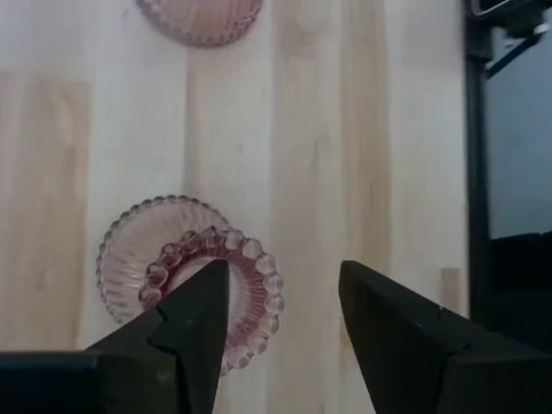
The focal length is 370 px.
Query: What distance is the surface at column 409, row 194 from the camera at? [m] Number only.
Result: 0.222
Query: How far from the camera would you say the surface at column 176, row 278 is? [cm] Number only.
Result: 14.0
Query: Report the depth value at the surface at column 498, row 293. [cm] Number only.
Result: 25.0
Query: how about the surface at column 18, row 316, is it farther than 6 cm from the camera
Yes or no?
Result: yes
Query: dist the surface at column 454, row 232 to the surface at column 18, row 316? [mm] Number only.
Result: 236
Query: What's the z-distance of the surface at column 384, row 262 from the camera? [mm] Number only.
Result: 217
